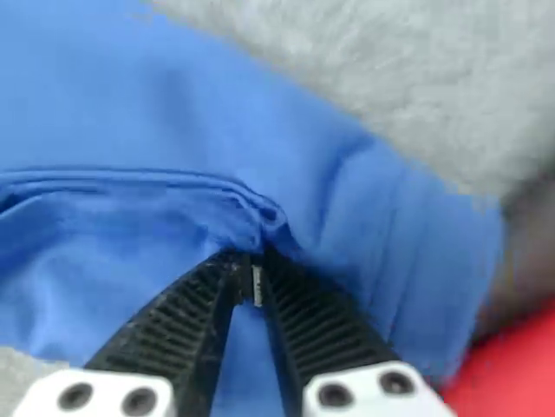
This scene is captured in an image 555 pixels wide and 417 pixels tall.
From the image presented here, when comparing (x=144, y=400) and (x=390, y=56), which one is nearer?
(x=144, y=400)

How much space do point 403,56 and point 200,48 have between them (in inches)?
2.08

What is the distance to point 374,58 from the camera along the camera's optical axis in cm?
10.4

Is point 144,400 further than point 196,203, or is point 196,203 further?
point 196,203

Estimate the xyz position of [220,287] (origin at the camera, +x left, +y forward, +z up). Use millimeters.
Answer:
(14, 107, -23)

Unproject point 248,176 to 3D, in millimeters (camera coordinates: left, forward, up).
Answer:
(7, 112, 8)

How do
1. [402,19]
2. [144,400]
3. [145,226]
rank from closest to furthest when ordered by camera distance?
[144,400] < [402,19] < [145,226]

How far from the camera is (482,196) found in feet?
0.390

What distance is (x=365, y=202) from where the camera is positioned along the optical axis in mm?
110

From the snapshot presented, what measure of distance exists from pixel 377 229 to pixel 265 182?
0.035 meters

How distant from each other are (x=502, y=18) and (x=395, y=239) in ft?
0.204

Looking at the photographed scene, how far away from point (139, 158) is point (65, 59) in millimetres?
32

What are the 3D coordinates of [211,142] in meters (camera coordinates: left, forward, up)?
(0.017, 0.111, 0.017)

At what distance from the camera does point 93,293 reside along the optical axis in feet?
0.417

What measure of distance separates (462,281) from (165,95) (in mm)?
99

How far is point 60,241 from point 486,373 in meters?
0.134

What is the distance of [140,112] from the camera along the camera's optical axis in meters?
0.110

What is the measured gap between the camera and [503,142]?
11.2 centimetres

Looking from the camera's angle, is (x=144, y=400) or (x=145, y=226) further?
(x=145, y=226)

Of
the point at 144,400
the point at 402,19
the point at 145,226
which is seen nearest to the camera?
the point at 144,400

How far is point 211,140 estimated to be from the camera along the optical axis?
0.364ft

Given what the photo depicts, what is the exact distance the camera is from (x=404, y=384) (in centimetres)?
7.8

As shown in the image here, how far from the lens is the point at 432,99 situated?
10.8cm
